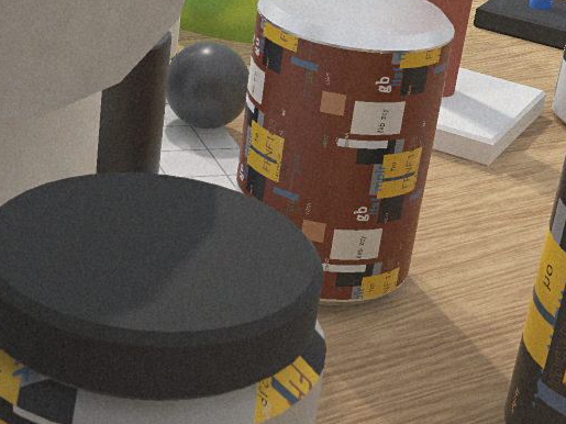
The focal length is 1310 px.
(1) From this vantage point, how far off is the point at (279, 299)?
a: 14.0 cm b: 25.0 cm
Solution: b
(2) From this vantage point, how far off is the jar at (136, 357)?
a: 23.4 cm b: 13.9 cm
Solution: a
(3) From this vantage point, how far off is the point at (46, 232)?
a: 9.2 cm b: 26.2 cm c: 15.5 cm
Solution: b
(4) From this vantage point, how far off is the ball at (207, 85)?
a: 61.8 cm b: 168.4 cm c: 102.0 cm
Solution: a
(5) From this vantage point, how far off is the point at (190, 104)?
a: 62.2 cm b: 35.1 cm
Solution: a
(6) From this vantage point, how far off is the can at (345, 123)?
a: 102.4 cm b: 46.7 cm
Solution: b
